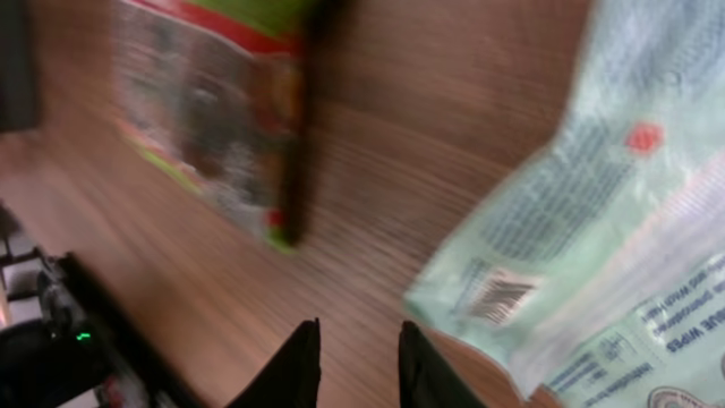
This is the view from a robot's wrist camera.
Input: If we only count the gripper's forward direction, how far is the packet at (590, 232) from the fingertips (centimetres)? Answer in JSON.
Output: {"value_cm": 2}
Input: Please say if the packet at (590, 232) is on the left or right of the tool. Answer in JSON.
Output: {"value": "right"}
